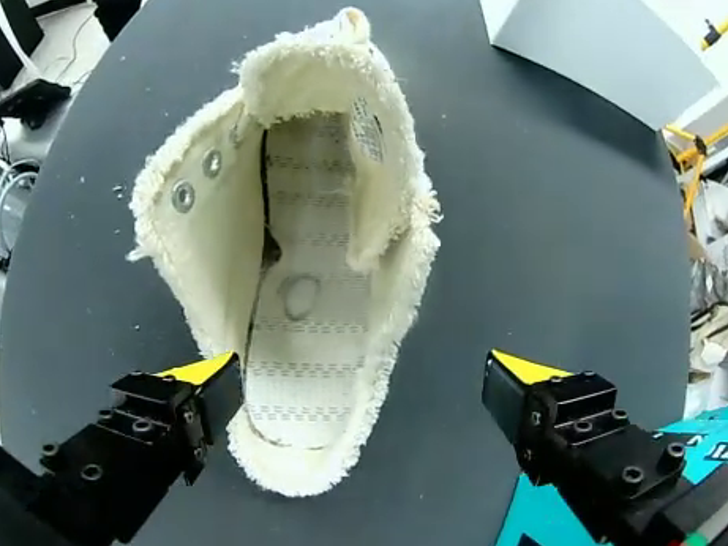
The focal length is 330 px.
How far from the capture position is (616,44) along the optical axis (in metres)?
0.199

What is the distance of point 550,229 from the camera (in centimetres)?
22.3

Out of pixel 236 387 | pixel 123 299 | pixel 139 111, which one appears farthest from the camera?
pixel 139 111

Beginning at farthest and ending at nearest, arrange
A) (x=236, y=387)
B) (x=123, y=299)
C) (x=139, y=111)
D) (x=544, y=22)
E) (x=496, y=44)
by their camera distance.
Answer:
1. (x=496, y=44)
2. (x=544, y=22)
3. (x=139, y=111)
4. (x=123, y=299)
5. (x=236, y=387)

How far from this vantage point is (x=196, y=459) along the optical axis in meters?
0.075

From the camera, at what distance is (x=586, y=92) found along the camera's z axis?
0.273 meters

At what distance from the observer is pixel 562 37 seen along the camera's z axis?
219mm

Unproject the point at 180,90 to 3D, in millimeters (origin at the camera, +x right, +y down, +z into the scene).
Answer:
(-138, -132, 193)

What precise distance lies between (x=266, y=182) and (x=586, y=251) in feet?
0.803

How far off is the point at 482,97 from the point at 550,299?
6.74 inches

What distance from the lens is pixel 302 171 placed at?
0.621 feet

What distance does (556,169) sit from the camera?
0.237 m

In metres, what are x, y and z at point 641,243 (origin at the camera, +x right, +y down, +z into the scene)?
(0.276, -0.021, 0.245)

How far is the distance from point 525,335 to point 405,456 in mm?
111

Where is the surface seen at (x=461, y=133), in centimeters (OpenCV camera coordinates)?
(7.3, -10.3, 22.5)

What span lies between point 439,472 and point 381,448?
4.4 centimetres

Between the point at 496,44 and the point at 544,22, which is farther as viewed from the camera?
the point at 496,44

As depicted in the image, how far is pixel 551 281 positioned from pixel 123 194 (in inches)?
11.96

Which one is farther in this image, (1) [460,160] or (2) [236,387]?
(1) [460,160]

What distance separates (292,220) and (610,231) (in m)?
0.266

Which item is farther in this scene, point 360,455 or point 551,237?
point 551,237

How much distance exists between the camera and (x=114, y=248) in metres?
0.168

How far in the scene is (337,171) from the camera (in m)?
0.193
